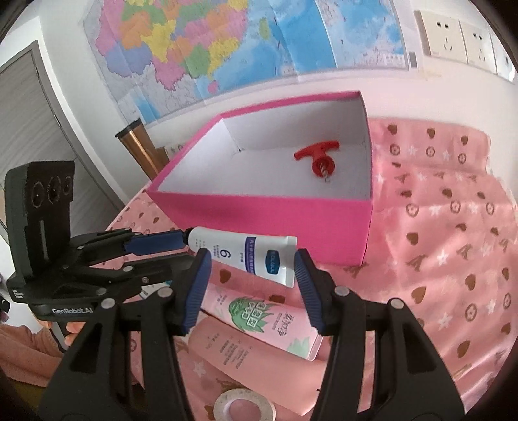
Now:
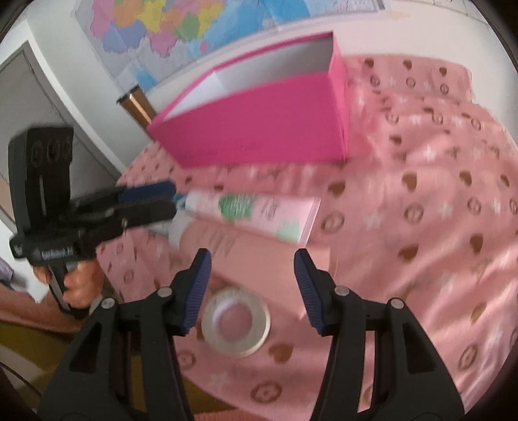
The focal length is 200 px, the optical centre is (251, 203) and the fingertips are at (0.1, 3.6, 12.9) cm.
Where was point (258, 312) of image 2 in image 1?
[267, 408]
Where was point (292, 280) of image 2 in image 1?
[297, 385]
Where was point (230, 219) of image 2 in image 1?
[241, 328]
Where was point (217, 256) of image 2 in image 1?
[229, 365]
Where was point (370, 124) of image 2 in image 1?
[389, 217]
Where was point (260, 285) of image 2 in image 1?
[270, 393]
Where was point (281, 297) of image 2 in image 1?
[286, 400]
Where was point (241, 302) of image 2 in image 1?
[250, 399]
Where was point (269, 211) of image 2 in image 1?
[281, 326]
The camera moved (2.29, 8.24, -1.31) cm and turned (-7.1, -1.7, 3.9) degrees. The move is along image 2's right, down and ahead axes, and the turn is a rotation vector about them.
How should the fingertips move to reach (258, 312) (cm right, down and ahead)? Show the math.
Match in image 1: (267, 408)
Lens distortion: too large to triangulate
Estimated depth ≈ 14.0 cm
Right of the camera ≈ 0.6 cm
Down from the camera ≈ 8.6 cm
From the fingertips = (right, down, depth) - fingertips = (0.6, 8.6, 14.0) - (0.1, 3.6, 12.9) = (0.5, 5.0, 1.1) cm
Would closing now pinch that exact spot? no
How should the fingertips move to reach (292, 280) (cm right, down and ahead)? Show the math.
Match in image 1: (297, 385)
Lens distortion: too large to triangulate
Estimated depth ≈ 13.7 cm
Right of the camera ≈ 3.0 cm
Down from the camera ≈ 5.7 cm
From the fingertips = (right, down, depth) - fingertips = (3.0, 5.7, 13.7) - (0.1, 3.6, 12.9) = (2.9, 2.1, 0.8) cm
Would closing now pinch that exact spot? no
